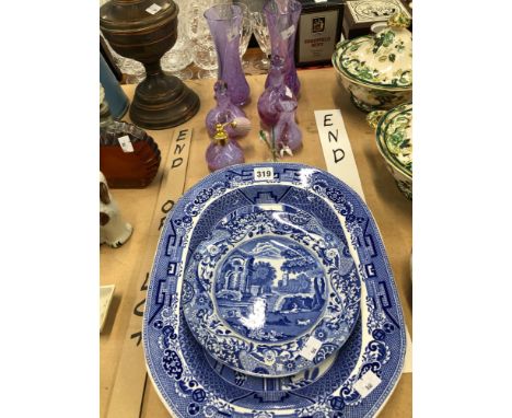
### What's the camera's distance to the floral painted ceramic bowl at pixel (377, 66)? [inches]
46.1 inches

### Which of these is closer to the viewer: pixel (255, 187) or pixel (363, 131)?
pixel (255, 187)

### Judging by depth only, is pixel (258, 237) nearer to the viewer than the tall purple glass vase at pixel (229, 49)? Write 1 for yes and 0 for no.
1

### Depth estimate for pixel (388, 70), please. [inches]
45.7 inches

